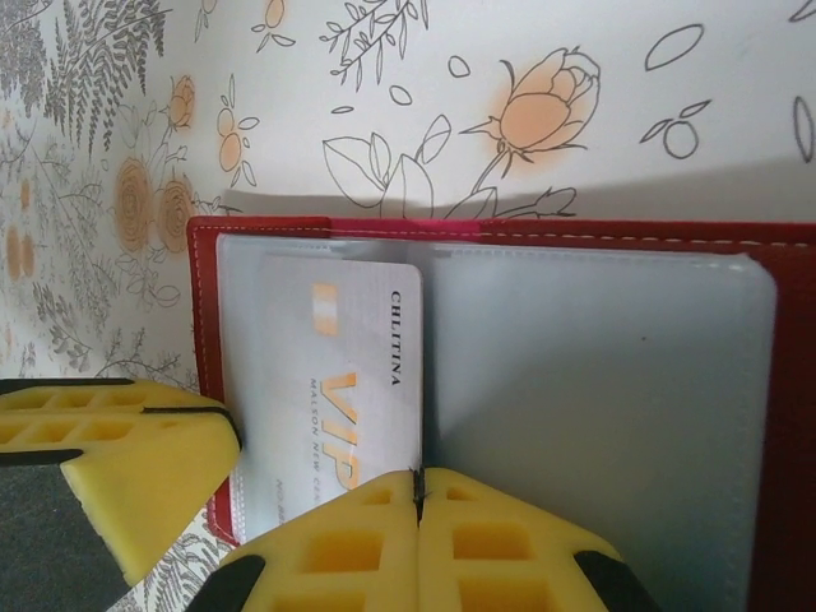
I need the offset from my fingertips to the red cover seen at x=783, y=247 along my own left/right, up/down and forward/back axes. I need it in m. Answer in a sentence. The move that takes the tool tip to the red cover, in its own frame, is 0.047 m right, 0.051 m up and 0.009 m back.
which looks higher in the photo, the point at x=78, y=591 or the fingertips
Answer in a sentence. The fingertips are higher in the photo.
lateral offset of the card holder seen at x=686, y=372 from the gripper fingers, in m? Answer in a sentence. The left/right gap between the gripper fingers and the card holder seen at x=686, y=372 measures 0.036 m right.
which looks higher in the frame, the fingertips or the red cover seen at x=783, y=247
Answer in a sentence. In the frame, the red cover seen at x=783, y=247 appears higher than the fingertips.
